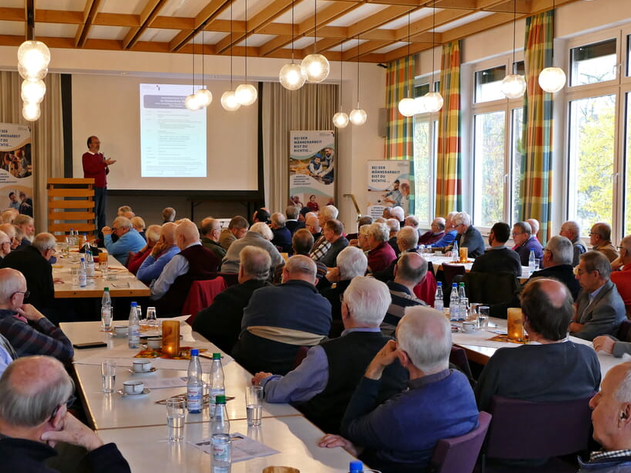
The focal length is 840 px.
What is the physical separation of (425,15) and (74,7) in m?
5.25

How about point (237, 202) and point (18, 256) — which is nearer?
point (18, 256)

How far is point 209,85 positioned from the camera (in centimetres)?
1693

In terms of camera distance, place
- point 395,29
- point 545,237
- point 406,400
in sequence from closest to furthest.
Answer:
point 406,400 < point 545,237 < point 395,29

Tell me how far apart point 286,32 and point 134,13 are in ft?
7.75

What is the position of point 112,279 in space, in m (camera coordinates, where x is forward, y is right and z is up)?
(7.93, -1.91, -0.41)

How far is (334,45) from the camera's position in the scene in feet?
49.1

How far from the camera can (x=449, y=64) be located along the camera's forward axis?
14.0 m

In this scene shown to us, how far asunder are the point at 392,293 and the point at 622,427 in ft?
10.1

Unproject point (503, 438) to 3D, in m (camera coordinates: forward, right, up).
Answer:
(3.37, 0.76, -0.82)

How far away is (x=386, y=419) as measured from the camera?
9.49 feet

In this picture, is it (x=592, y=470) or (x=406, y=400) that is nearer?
(x=592, y=470)

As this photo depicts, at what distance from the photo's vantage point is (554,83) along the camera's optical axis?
8808mm

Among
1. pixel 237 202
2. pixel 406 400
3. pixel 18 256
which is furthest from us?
pixel 237 202

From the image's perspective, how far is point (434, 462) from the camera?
2.76 meters

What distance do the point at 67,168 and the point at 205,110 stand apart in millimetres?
2926

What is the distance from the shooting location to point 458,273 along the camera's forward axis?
926 centimetres

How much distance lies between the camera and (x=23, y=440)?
207 centimetres

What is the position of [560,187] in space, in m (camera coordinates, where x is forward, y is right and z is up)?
(11.63, 3.41, 0.68)

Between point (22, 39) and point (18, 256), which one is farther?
point (22, 39)

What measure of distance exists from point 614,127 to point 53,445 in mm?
9593

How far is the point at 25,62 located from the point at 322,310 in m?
3.98

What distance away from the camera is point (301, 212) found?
15.2m
